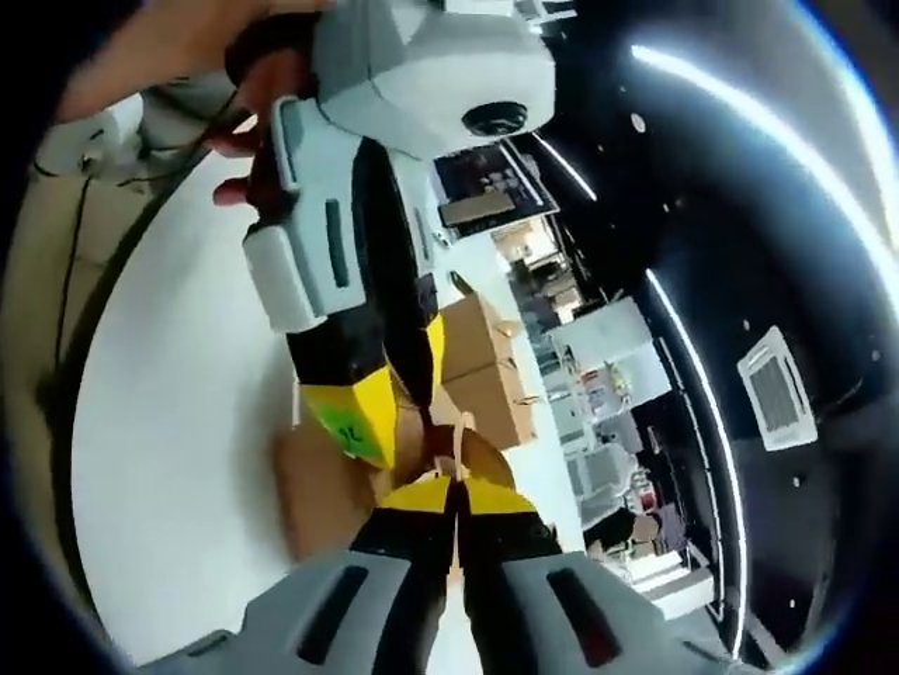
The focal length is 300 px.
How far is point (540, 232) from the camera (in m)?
4.911
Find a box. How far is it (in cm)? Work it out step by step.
Position in the image: (488, 393)
Endpoints: (476, 370), (523, 444)
Size in pixels = sqrt((523 - 476)^2 + (444 - 370)^2) = 88 px
Physical size: about 9.9 cm
Depth = focal length * physical size / size in pixels = 300 * 9.9 / 88 = 33.8 cm
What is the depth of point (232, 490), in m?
0.107
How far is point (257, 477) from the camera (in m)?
0.125
